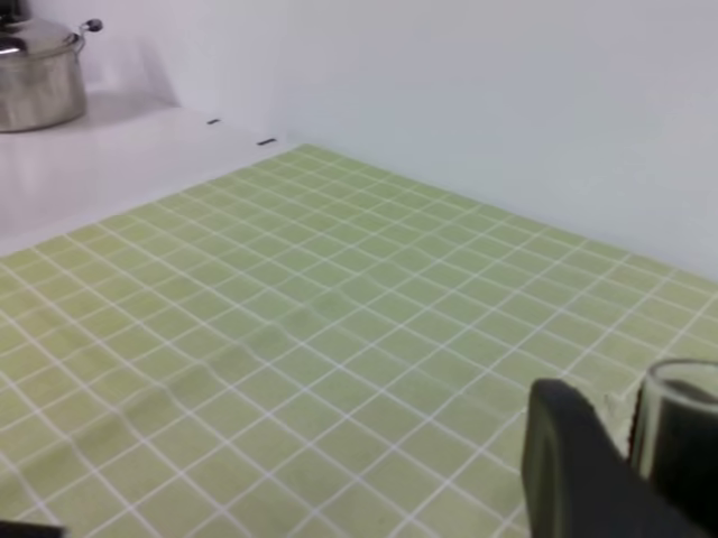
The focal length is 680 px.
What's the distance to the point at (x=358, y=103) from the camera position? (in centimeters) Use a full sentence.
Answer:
The point at (x=358, y=103) lies at roughly 91.3cm from the camera.
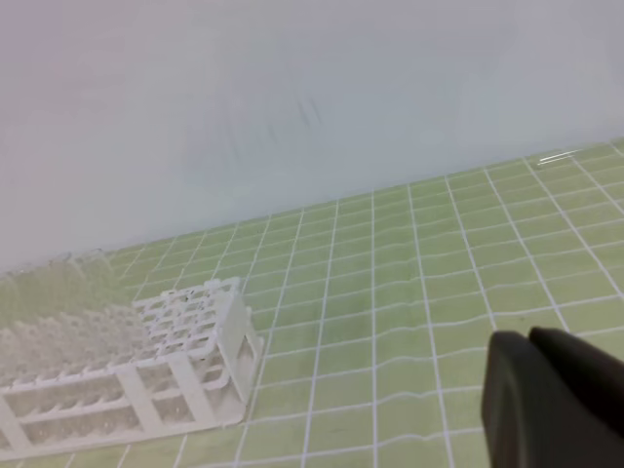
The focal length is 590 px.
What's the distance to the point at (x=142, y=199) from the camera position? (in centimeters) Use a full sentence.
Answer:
The point at (x=142, y=199) lies at roughly 83.0cm from the camera.
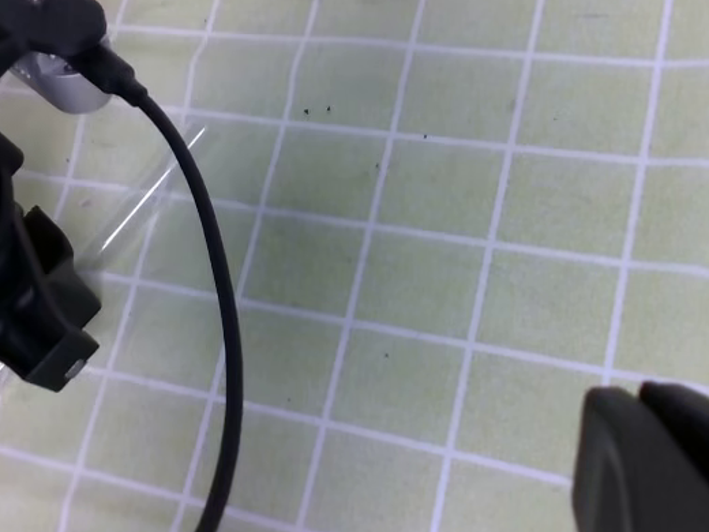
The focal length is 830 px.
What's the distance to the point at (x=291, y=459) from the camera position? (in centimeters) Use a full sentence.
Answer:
The point at (x=291, y=459) lies at roughly 30.1cm from the camera.
